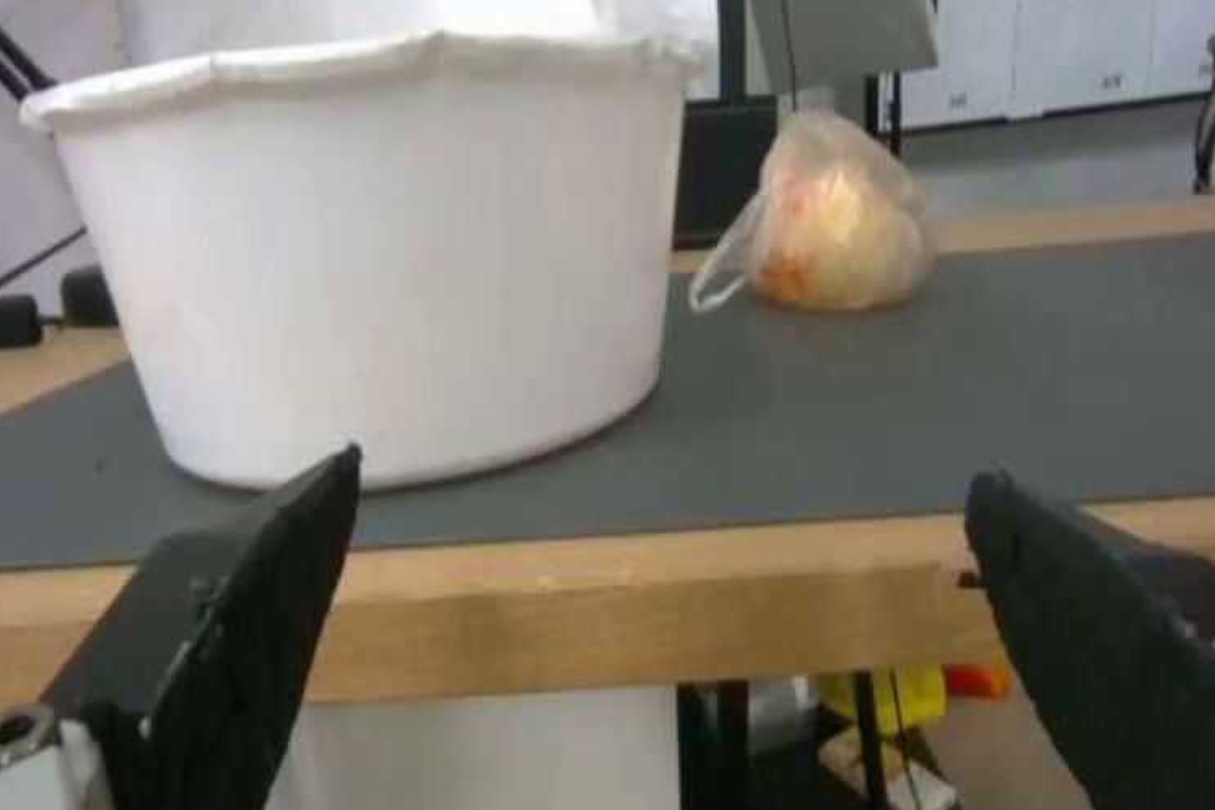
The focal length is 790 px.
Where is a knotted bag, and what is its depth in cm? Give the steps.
Pixel: (836, 223)
Endpoints: (749, 200), (912, 292)
Span in pixels = √((912 - 749)² + (292 - 200)²) = 187 px
Real span ≈ 9.3 cm
Depth = focal length · real span / span in pixels = 790 · 9.3 / 187 = 39.3 cm
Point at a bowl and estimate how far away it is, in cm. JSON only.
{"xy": [373, 236], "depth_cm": 20.4}
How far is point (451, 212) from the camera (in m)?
0.21
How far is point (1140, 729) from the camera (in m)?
0.09
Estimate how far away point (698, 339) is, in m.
0.38
